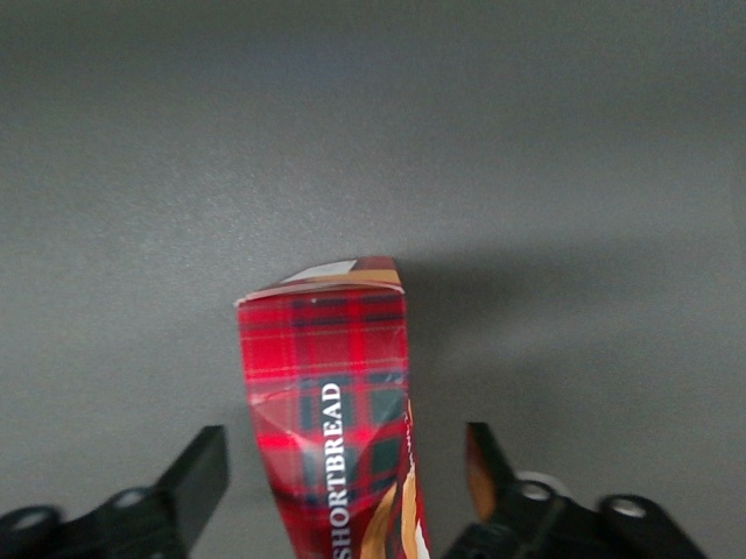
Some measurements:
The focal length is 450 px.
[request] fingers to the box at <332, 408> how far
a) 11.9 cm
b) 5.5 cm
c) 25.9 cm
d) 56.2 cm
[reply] b
